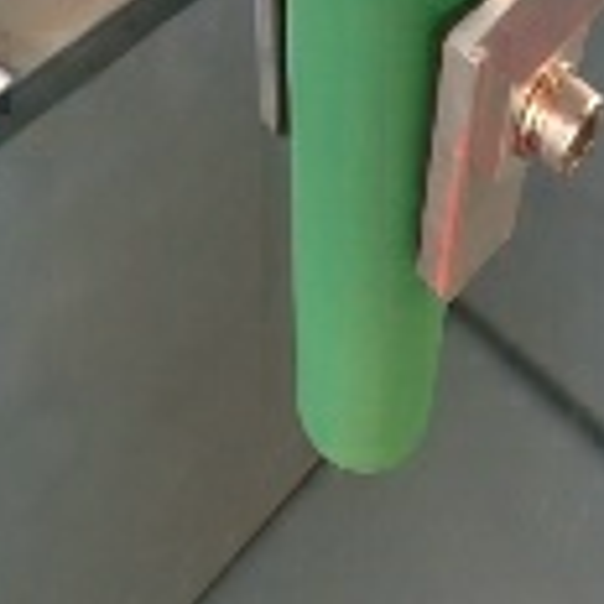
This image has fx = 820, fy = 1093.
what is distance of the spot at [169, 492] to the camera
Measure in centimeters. Depth: 44.5 cm.
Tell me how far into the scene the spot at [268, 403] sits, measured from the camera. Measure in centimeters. It's roughly 47.6 cm from the lens.
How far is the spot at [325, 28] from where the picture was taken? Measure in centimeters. 12.4 cm from the camera.
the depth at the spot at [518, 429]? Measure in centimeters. Around 50.5 cm.
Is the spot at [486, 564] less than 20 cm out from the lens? no
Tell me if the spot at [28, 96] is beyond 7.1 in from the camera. yes
